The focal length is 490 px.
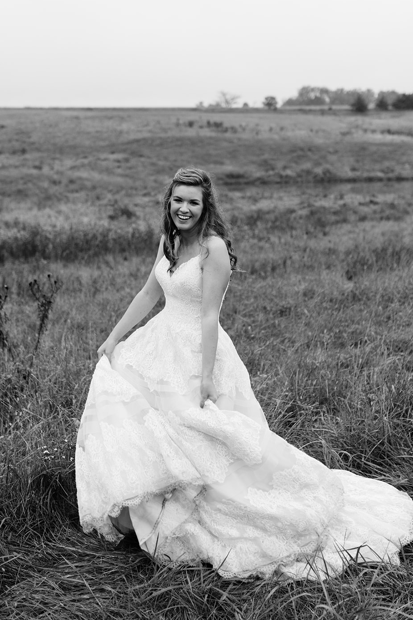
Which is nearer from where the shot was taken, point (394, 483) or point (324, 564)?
point (324, 564)

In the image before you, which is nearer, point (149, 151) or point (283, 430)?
point (283, 430)

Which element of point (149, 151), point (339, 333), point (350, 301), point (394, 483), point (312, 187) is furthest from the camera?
point (149, 151)

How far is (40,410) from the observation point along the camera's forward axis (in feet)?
12.9

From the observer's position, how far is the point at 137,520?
8.87 ft

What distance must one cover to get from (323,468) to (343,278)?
576 centimetres

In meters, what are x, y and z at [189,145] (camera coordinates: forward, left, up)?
(37.00, 1.26, 12.34)

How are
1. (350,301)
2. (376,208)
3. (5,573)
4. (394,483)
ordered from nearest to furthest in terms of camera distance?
(5,573) < (394,483) < (350,301) < (376,208)

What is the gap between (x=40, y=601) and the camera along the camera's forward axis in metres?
2.44

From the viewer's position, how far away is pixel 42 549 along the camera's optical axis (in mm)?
2797

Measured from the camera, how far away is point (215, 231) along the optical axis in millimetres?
3011

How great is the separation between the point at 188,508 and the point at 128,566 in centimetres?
47

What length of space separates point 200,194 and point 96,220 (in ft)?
43.7

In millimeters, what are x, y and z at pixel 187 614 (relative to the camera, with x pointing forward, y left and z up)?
(2383, 90, -1489)

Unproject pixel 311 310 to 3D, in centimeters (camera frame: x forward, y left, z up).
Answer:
(657, -140, -1)

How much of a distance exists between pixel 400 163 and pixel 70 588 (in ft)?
119

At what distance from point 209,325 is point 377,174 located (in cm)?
3030

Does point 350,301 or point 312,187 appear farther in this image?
point 312,187

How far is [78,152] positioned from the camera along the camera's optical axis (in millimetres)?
33853

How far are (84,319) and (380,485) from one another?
417 centimetres

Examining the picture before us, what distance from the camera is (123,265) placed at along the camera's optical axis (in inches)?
391

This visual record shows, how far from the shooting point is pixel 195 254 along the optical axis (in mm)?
3027

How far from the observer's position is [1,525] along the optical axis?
2.84 meters
